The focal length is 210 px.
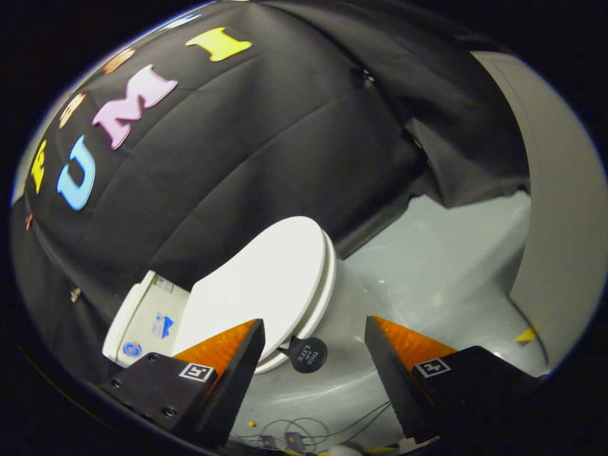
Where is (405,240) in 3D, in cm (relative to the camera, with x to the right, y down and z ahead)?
(36.5, 5.1, 68.3)

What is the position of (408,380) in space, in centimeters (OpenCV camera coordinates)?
(4.3, 7.3, 5.5)

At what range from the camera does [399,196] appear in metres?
0.812

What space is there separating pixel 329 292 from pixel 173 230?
0.660 metres

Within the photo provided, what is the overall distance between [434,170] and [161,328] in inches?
43.41

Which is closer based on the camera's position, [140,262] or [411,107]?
[411,107]

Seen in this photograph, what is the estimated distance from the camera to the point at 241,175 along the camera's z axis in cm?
64.5

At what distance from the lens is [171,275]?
0.717m

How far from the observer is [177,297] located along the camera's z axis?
0.464 meters

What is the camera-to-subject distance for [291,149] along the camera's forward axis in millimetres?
646

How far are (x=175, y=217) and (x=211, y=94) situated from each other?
51.0 centimetres

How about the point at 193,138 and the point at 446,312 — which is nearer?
the point at 446,312

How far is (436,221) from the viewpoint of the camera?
2.158 feet

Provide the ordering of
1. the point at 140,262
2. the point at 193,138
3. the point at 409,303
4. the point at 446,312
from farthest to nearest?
1. the point at 140,262
2. the point at 193,138
3. the point at 409,303
4. the point at 446,312

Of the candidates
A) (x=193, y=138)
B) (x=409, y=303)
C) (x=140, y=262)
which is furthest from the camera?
(x=140, y=262)

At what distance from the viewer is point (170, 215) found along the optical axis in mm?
634

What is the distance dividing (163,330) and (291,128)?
775 mm

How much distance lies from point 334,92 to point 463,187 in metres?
0.639

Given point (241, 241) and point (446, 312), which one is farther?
point (241, 241)

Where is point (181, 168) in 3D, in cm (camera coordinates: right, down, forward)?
(-41.3, -23.3, 58.3)

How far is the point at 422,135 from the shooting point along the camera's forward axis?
2.073 ft

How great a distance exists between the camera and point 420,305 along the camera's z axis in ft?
1.482

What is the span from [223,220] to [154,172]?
334 millimetres
